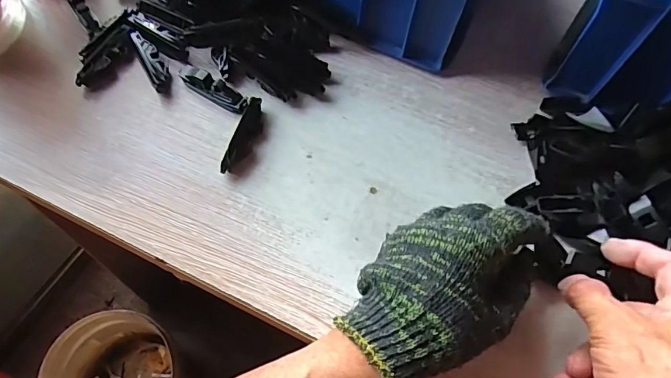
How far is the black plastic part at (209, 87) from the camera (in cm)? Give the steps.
Edges: (180, 70), (245, 107)
True size ≈ 7.1 cm
Size in pixels = √((245 − 180)² + (107 − 70)²) = 75 px
Focal length ≈ 440 px
Depth = focal length × true size / size in pixels = 440 × 7.1 / 75 = 41.7 cm
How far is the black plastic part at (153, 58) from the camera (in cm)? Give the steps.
Edges: (137, 31), (167, 92)
True size ≈ 6.8 cm
Size in pixels = √((167 − 137)² + (92 − 31)²) = 68 px
Depth = focal length × true size / size in pixels = 440 × 6.8 / 68 = 44.0 cm
